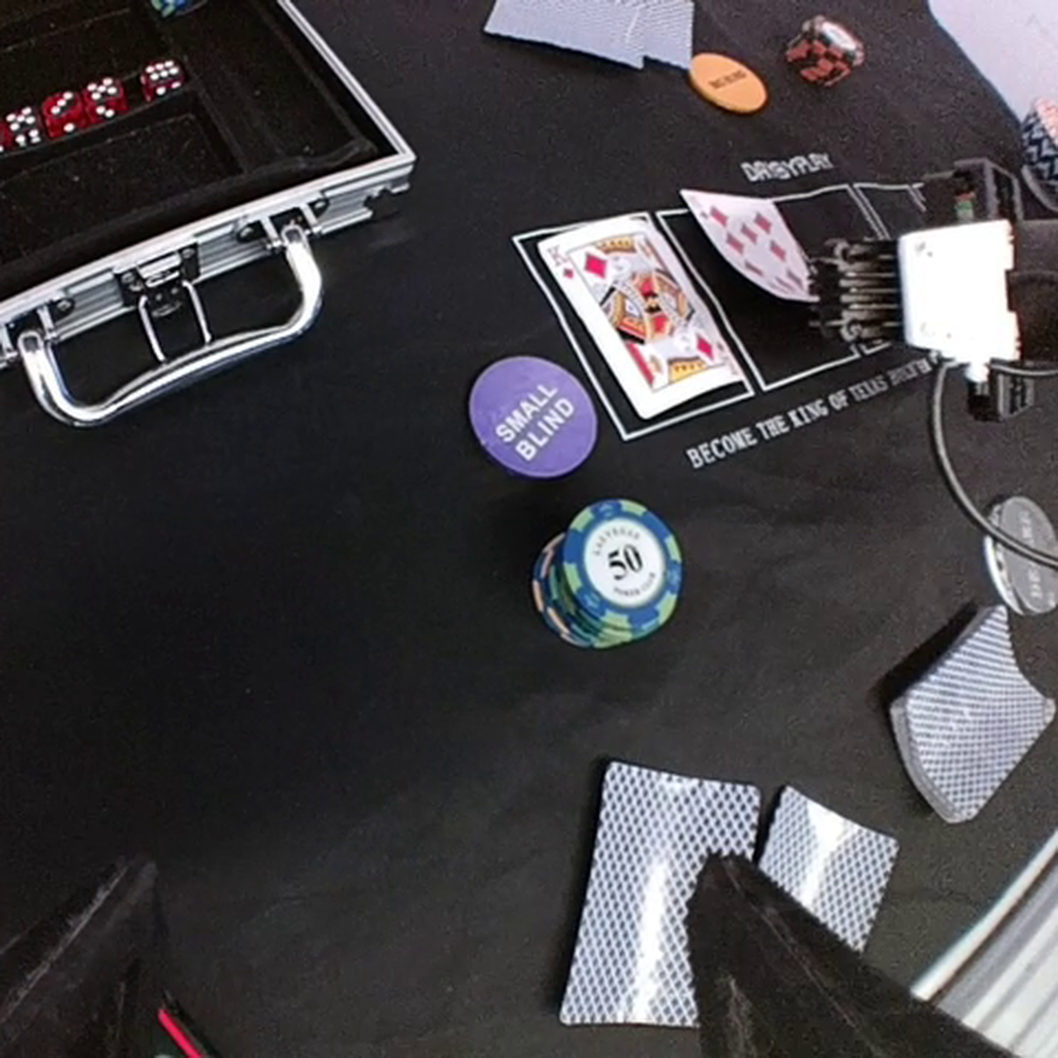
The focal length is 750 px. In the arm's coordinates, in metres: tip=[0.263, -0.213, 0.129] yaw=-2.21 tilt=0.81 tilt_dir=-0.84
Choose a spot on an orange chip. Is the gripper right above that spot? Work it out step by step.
Orange chip: at (724, 82)
Where the gripper would land: (345, 834)
Offset right in the picture ≈ 0.194 m
Offset up in the picture ≈ 0.374 m
Picture right, in the arm's axes = (cos(yaw), sin(yaw)) = (cos(-2.21), sin(-2.21)) = (-0.597, -0.803)
Picture up, in the arm's axes = (-sin(yaw), cos(yaw)) = (0.803, -0.597)
Move = offset right × picture right + offset up × picture up = 0.194 × (-0.597, -0.803) + 0.374 × (0.803, -0.597) = (0.185, -0.379) m
Target = tip + move = (0.263, -0.213) + (0.185, -0.379) = (0.448, -0.592) m
Distance to move = √(0.185² + (-0.379)²) = 0.422 m
Lined up (within 0.02 m)? 0.422 ≥ 0.02, so no
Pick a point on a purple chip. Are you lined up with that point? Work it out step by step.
Purple chip: at (532, 413)
Where the gripper would land: (345, 834)
Offset right in the picture ≈ 0.061 m
Offset up in the picture ≈ 0.140 m
Picture right, in the arm's axes = (cos(yaw), sin(yaw)) = (cos(-2.21), sin(-2.21)) = (-0.597, -0.803)
Picture up, in the arm's axes = (-sin(yaw), cos(yaw)) = (0.803, -0.597)
Move = offset right × picture right + offset up × picture up = 0.061 × (-0.597, -0.803) + 0.140 × (0.803, -0.597) = (0.076, -0.133) m
Target = tip + move = (0.263, -0.213) + (0.076, -0.133) = (0.339, -0.346) m
Distance to move = √(0.076² + (-0.133)²) = 0.153 m
Lined up (within 0.02 m)? 0.153 ≥ 0.02, so no
